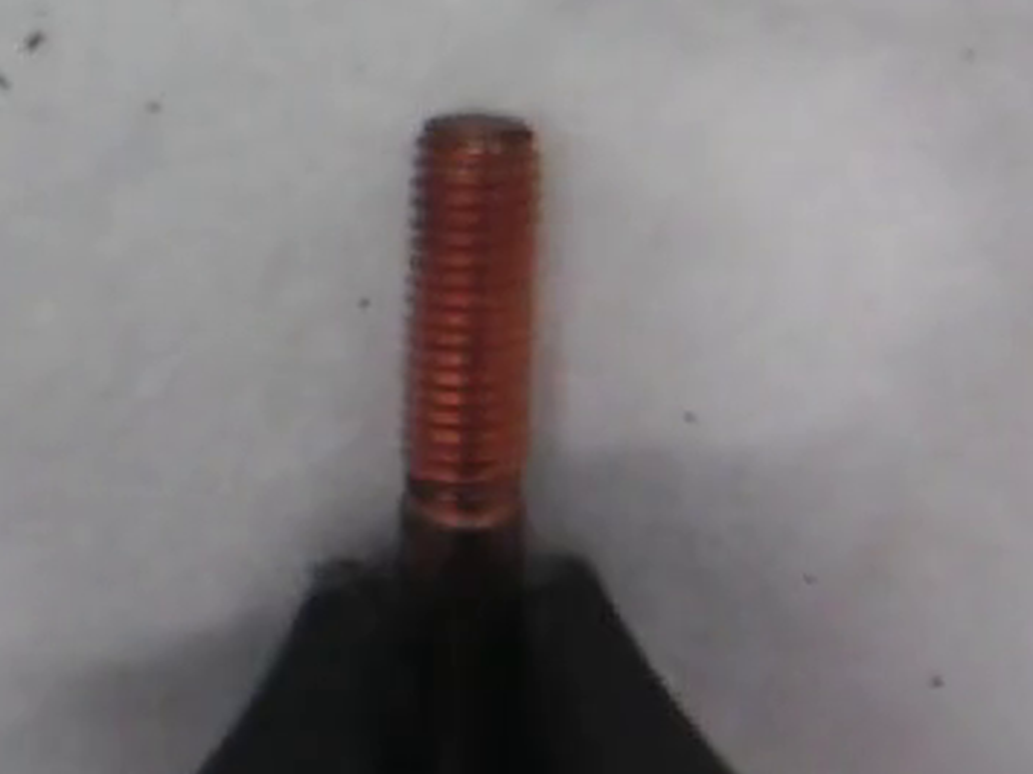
Question: What's the physical length of the copper bolt at pixel <475, 164>?
(a) 1.9 cm
(b) 3.1 cm
Answer: (b)

